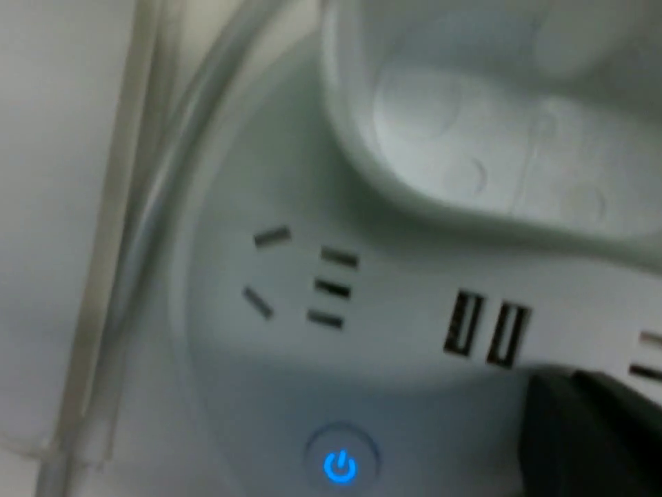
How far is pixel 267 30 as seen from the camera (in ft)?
0.470

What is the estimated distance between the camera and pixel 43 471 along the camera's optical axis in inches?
6.63

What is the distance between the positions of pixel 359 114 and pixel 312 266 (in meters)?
0.031

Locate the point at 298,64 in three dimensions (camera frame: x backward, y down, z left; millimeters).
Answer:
(-123, -36, 6)

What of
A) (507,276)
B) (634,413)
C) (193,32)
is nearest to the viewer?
(634,413)

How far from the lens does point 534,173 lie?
0.400 ft

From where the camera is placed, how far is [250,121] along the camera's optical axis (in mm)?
125

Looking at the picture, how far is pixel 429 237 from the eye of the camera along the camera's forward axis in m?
0.121

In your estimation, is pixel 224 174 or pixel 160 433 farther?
pixel 160 433

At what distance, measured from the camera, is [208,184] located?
0.417 ft

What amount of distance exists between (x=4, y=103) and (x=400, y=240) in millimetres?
80

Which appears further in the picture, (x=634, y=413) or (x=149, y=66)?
(x=149, y=66)

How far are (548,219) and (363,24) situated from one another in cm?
5.2

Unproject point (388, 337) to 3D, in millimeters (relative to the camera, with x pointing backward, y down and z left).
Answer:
(-124, 18, -11)

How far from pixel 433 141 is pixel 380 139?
0.010 m

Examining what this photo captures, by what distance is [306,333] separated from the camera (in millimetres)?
126

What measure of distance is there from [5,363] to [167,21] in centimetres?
7.8

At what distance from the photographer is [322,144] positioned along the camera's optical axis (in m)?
0.122

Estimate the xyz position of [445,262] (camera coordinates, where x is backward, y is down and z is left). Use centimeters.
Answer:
(-12.1, 0.3, -2.2)

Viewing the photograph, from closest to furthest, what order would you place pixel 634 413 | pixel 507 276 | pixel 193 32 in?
pixel 634 413 → pixel 507 276 → pixel 193 32

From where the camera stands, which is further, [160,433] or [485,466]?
[160,433]

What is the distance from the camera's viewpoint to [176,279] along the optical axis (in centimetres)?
13.1

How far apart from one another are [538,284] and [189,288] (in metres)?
0.070
